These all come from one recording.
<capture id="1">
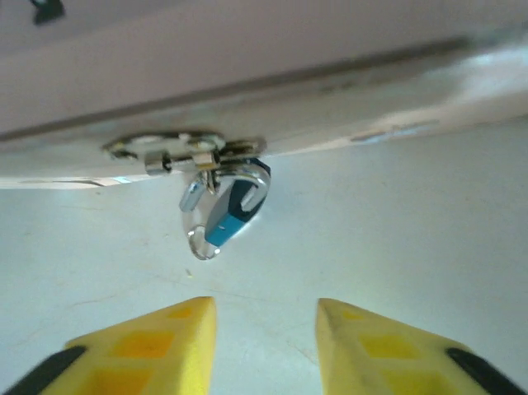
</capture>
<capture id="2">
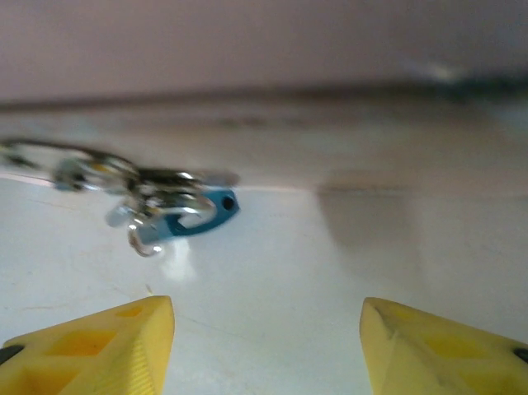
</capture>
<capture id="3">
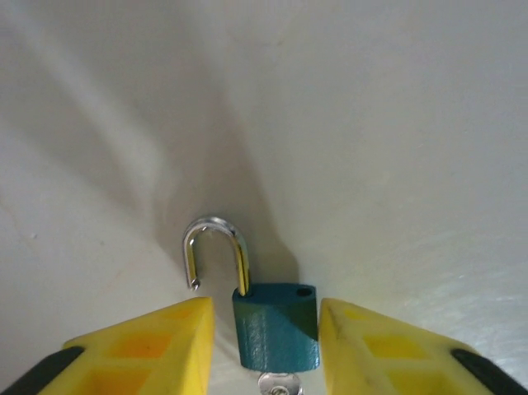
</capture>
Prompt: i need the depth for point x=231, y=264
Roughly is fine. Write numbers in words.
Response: ten centimetres

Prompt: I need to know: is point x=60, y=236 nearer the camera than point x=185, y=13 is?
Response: no

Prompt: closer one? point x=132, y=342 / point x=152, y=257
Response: point x=132, y=342

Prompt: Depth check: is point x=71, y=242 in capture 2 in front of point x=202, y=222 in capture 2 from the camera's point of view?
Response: no

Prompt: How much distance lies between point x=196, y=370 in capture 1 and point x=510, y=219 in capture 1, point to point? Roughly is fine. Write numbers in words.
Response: eleven centimetres

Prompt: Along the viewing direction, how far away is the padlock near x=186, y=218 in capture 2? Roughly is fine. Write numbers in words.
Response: twelve centimetres

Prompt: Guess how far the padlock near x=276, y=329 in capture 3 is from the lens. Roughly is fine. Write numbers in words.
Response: nine centimetres

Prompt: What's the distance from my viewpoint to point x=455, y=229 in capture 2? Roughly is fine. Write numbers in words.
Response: ten centimetres

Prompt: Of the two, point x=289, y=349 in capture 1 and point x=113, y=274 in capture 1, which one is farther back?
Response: point x=113, y=274 in capture 1

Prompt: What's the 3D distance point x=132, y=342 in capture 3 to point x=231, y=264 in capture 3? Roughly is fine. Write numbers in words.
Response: four centimetres

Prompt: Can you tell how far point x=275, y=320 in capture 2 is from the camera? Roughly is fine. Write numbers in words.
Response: eleven centimetres

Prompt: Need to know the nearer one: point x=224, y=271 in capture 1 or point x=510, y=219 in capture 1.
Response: point x=510, y=219 in capture 1

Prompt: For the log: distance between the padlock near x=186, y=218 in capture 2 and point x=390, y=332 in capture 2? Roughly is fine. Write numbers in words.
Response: seven centimetres

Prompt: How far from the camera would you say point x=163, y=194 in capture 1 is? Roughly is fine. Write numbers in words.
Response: fourteen centimetres

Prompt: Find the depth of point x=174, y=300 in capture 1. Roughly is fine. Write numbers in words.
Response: fourteen centimetres

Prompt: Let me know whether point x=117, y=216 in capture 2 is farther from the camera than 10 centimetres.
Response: yes

